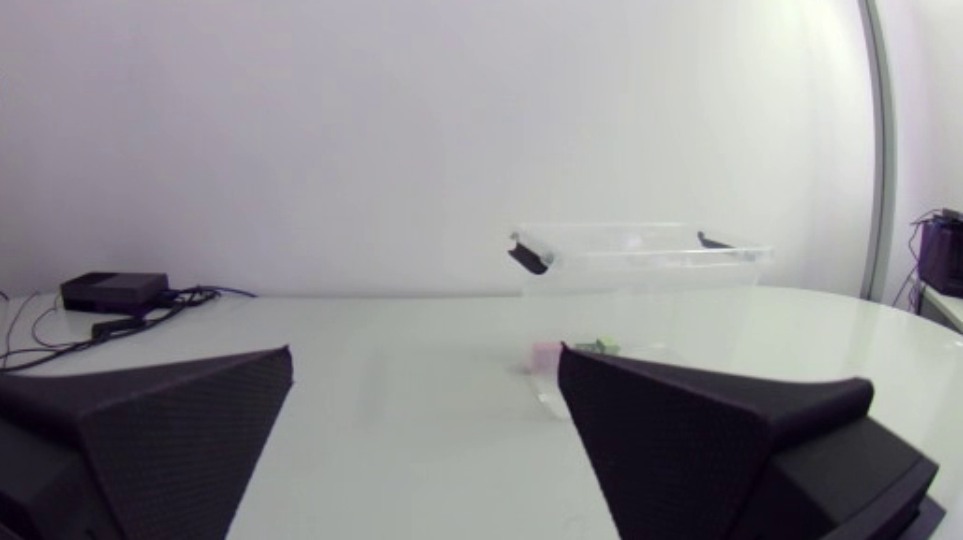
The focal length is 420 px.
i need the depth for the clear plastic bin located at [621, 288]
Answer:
0.356 metres
